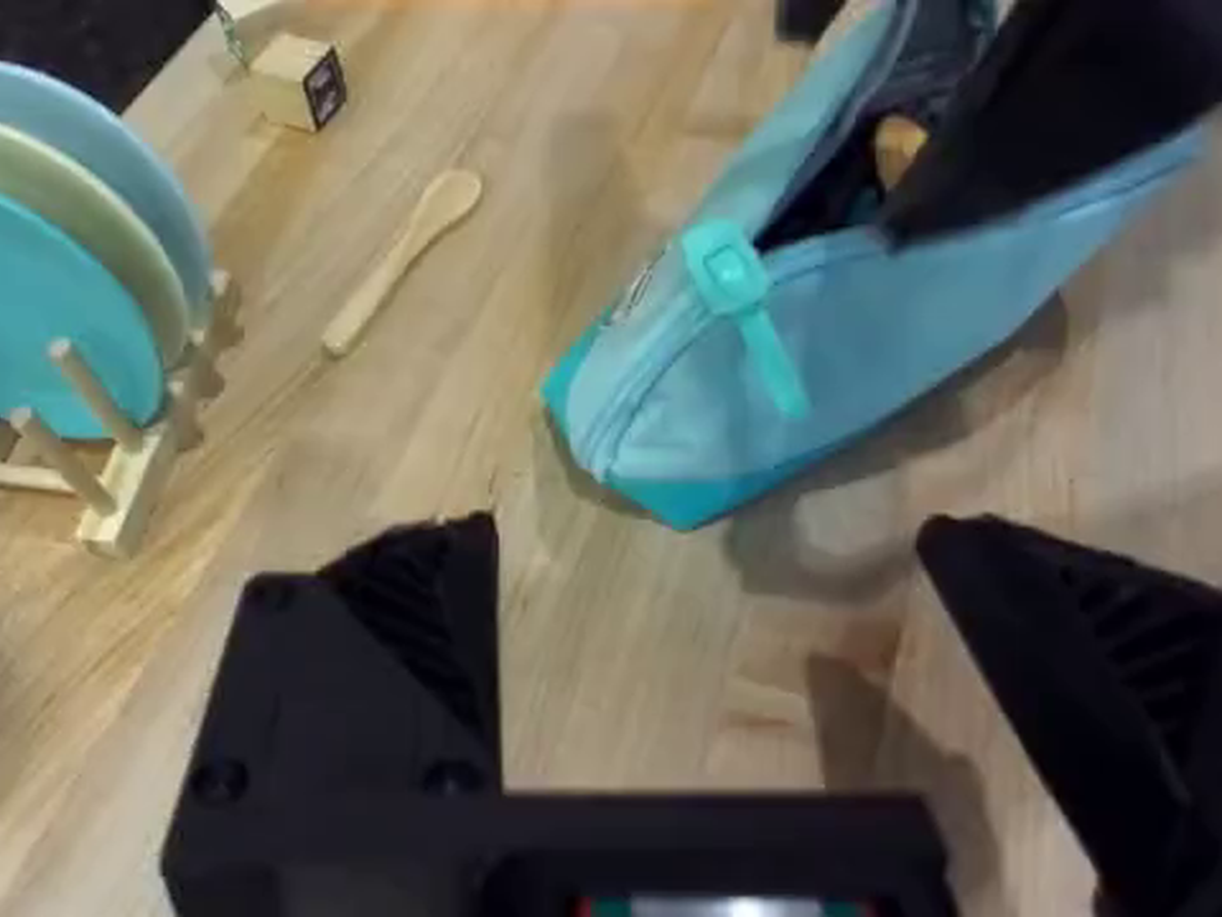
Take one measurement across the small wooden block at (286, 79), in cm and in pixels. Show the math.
Actual span ≈ 4.4 cm
Opposite edges: (249, 71), (344, 93)
Span in the image = √((344 − 249)² + (93 − 71)²) = 98 px
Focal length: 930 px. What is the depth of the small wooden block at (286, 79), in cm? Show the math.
Depth = focal length × actual span / span in the image = 930 × 4.4 / 98 = 41.8 cm
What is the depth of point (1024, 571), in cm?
17.3
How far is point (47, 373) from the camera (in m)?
0.324
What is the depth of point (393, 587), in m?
0.165
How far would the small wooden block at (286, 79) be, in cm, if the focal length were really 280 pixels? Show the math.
Depth = focal length × actual span / span in the image = 280 × 4.4 / 98 = 12.6 cm
